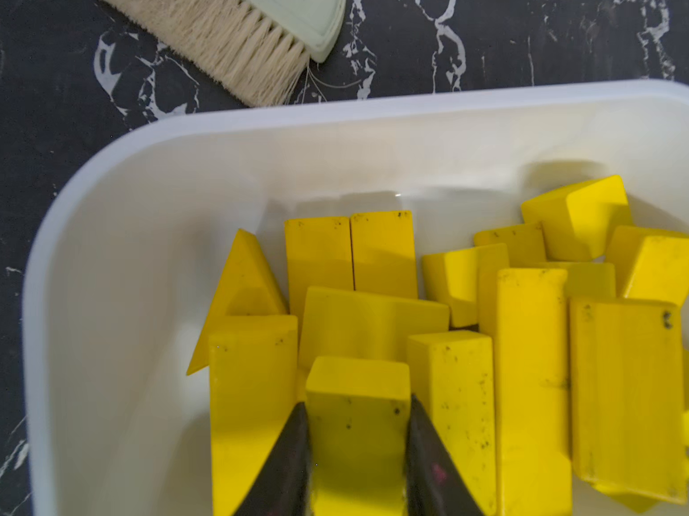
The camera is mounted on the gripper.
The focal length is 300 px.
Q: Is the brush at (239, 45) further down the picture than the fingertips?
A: no
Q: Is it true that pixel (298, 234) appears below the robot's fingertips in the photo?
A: no
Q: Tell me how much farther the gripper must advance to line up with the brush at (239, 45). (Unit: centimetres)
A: 11
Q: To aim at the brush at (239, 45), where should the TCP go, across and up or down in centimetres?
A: 6 to the left and 11 up
